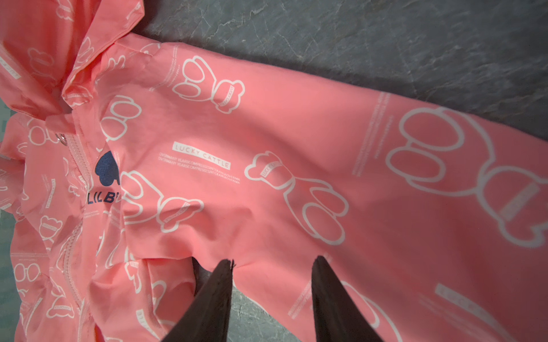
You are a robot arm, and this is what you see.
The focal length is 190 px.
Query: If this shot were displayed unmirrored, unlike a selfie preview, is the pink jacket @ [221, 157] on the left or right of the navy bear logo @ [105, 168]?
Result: right
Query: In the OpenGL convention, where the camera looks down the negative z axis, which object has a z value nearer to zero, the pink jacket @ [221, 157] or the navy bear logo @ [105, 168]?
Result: the pink jacket
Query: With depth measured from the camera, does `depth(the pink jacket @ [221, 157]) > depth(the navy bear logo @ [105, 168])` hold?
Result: no
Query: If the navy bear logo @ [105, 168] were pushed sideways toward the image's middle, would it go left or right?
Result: right
